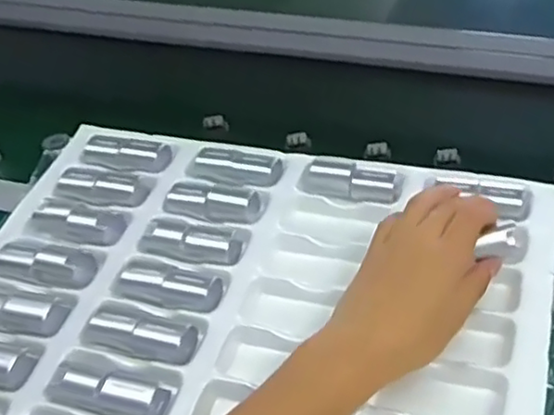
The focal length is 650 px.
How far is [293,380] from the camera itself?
394 millimetres

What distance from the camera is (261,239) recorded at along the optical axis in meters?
0.534

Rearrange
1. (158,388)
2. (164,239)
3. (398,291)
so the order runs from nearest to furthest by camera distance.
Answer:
(398,291)
(158,388)
(164,239)

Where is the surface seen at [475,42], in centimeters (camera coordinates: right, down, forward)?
(27.3, -22.7, 86.0)

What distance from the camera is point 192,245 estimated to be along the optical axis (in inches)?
20.82

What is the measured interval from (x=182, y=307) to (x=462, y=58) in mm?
572

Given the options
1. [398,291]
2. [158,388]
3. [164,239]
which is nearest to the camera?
[398,291]

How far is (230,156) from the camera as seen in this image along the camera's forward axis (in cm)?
58.9

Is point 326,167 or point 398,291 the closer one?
point 398,291

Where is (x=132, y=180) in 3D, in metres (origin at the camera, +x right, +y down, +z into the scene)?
(-0.122, -0.023, 0.602)

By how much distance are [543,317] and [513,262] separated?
58mm

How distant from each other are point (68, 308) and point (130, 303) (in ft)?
0.155

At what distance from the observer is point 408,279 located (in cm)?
41.1

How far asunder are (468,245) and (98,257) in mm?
298

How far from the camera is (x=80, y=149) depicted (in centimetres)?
64.6

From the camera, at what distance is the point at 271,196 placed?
56.1 centimetres

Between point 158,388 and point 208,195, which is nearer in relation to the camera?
point 158,388

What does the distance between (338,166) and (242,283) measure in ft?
0.430

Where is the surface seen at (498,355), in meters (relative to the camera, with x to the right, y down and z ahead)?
(0.154, 0.103, 0.427)

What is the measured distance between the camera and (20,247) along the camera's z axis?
1.883 feet

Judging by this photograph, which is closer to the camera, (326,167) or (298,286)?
(298,286)

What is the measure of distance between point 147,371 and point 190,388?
3.5 cm

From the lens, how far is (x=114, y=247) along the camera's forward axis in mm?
558
